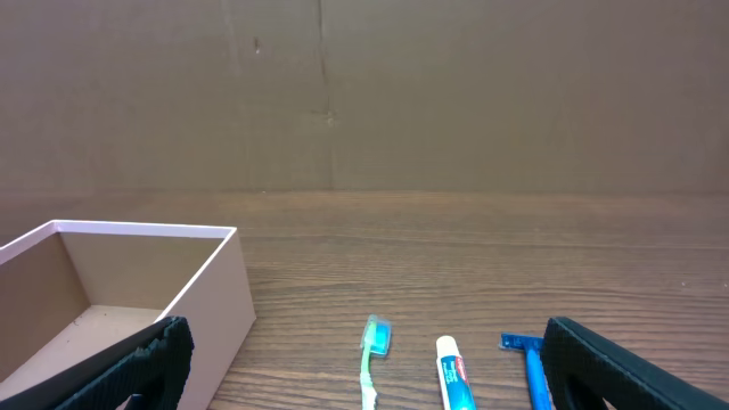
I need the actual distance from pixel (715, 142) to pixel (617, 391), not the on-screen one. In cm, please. Estimated: 70.7 cm.
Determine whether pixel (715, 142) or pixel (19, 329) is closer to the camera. Pixel (19, 329) is in front.
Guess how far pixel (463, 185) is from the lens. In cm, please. Pixel (463, 185) sits about 62.2 cm away.
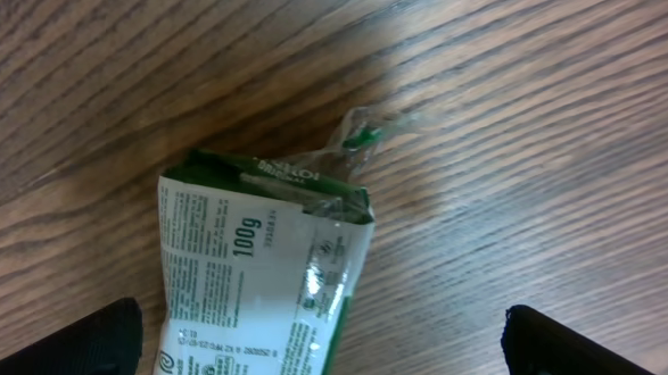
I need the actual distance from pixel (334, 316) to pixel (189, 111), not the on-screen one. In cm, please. Estimated: 7.3 cm.
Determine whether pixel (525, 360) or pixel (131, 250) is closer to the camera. Pixel (525, 360) is in front.
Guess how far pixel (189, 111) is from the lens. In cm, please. Pixel (189, 111) sits about 10.9 cm away.
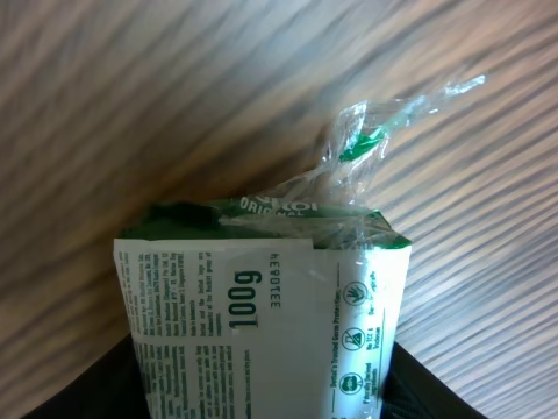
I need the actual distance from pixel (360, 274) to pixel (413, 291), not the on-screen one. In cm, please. Estimated: 4.7 cm.
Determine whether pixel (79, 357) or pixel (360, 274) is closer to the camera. Pixel (360, 274) is in front.
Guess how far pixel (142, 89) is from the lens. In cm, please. Pixel (142, 89) sits about 8.8 cm away.
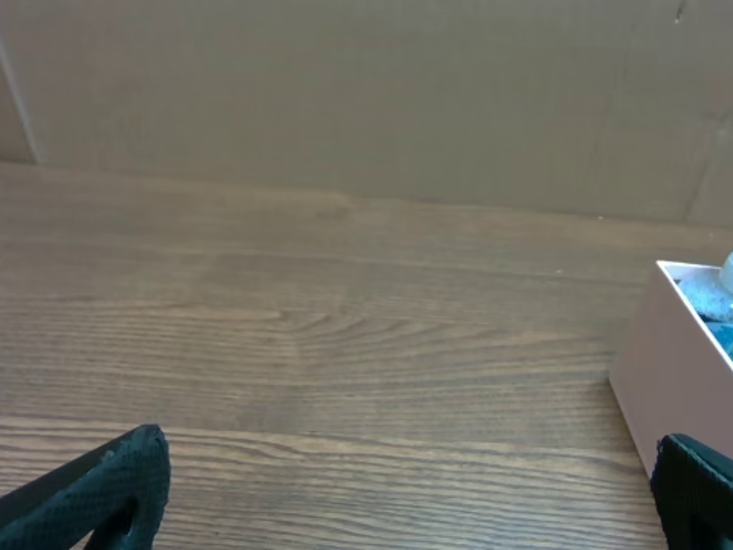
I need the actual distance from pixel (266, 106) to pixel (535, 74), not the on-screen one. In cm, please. Estimated: 30.1 cm.
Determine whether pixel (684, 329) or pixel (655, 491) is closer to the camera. Pixel (655, 491) is in front.
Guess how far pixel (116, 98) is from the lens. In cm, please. Pixel (116, 98) sits about 58.1 cm away.
